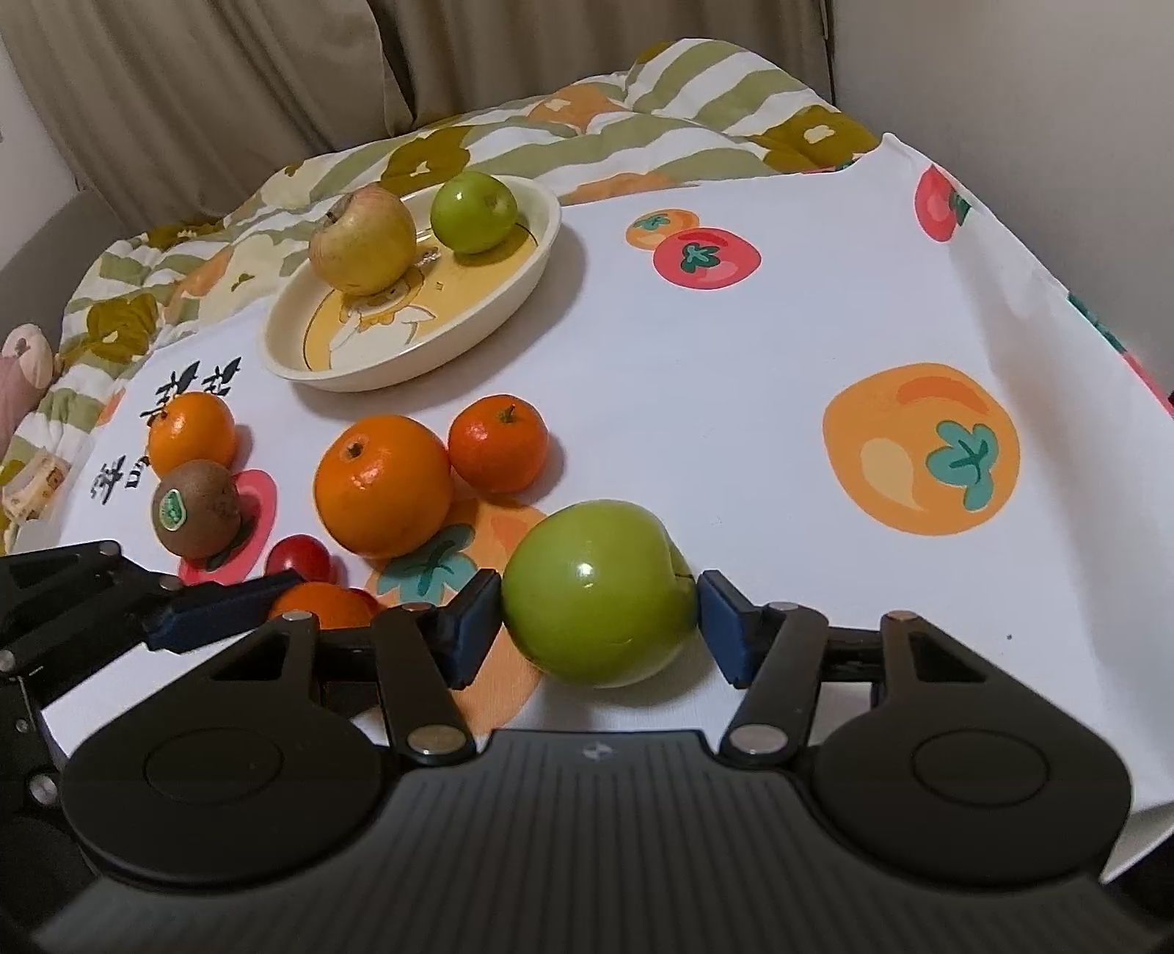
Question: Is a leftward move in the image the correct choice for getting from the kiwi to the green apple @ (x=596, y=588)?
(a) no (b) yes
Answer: a

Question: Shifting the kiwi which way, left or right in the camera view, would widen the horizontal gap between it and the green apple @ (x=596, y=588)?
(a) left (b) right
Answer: a

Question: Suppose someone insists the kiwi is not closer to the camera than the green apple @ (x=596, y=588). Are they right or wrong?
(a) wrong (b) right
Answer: b

